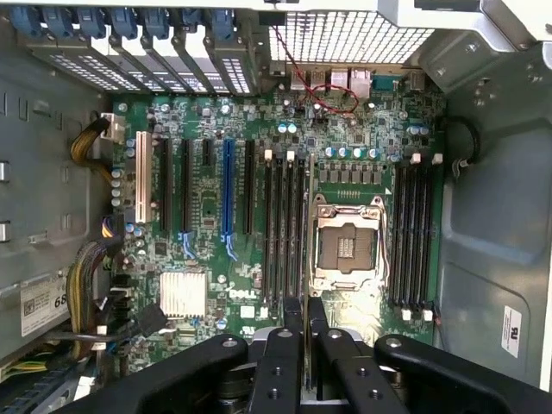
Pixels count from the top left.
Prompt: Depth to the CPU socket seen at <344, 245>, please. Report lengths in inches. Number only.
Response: 13

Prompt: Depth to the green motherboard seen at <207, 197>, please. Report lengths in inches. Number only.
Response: 13

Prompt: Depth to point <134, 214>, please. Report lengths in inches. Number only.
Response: 13

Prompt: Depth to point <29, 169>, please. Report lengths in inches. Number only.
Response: 9

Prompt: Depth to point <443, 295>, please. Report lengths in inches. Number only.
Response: 13

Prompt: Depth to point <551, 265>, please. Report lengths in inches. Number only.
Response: 7

